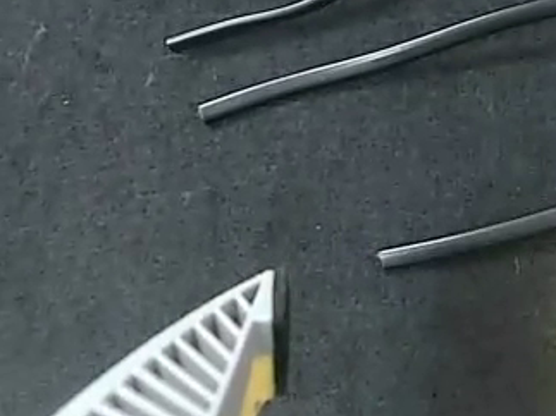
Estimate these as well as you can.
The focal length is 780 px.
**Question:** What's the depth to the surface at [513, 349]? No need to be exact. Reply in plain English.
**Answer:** 17 cm, roughly.

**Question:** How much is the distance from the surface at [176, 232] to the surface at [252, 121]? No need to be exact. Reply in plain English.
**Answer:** Around 3 cm, point to point.

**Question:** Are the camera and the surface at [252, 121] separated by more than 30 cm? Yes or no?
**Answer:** No.

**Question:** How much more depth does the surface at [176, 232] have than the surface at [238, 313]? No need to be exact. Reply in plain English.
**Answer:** The surface at [176, 232] sits 7 cm further back.

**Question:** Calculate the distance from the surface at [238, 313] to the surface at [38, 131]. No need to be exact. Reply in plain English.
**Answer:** Straight line: 11 cm.

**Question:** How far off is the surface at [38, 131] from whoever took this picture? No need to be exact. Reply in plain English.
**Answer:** Estimated at 21 cm.

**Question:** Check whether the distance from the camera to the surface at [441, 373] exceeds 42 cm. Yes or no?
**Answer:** No.

